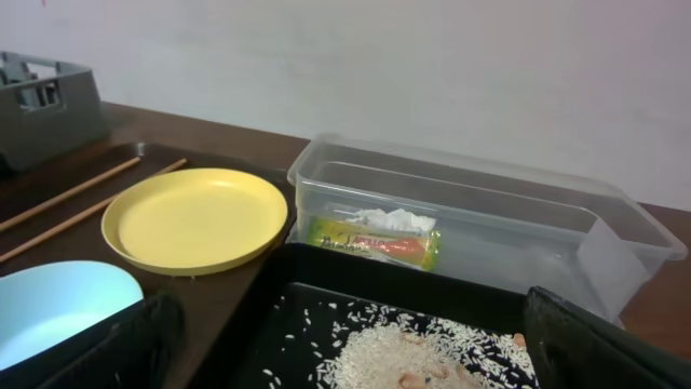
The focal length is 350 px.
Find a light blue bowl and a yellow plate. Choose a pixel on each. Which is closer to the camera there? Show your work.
Light blue bowl: at (63, 295), depth ≈ 25.8 cm
Yellow plate: at (195, 220), depth ≈ 38.7 cm
Depths: 25.8 < 38.7
Answer: light blue bowl
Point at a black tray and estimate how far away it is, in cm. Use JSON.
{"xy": [310, 275], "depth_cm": 32.2}
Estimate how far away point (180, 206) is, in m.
0.405
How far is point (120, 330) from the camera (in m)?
0.075
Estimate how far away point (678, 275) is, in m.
0.405
